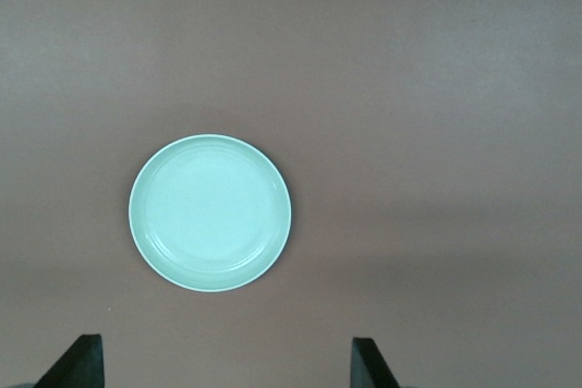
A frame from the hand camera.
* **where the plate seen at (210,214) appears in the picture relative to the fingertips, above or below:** Above.
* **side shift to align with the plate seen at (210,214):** 47 mm to the left.
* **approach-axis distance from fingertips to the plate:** 375 mm.
